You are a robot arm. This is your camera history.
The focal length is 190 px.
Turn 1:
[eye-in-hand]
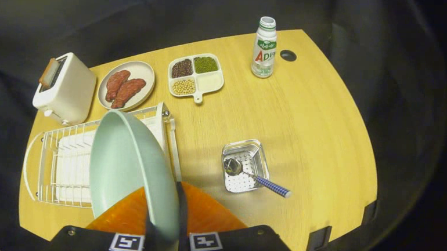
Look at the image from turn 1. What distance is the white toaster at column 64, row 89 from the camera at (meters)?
0.371
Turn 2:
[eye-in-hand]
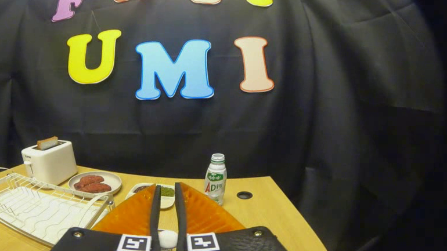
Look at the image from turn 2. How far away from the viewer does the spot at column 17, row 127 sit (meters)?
0.583
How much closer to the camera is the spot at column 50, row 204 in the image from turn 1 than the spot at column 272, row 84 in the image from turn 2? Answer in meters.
0.491
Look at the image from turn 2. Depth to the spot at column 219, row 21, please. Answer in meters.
0.760
